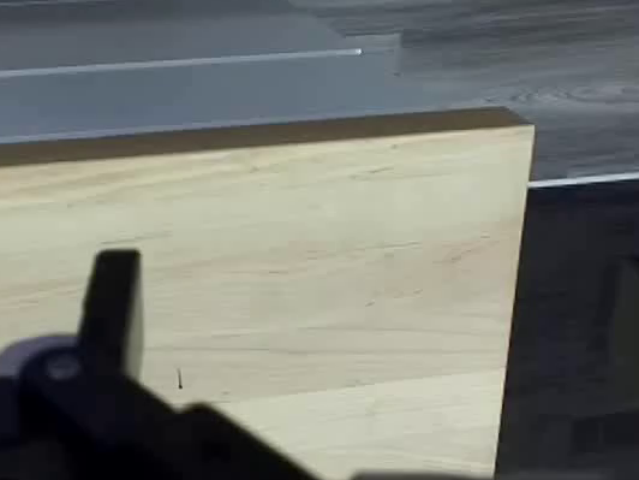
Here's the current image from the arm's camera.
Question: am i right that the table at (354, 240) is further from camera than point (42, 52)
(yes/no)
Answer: No

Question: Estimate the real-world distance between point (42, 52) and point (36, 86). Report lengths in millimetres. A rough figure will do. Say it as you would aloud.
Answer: One hundred twenty-four millimetres

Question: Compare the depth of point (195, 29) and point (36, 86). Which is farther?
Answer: Point (195, 29)

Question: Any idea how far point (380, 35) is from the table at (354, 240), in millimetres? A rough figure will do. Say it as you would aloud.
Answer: One thousand five millimetres

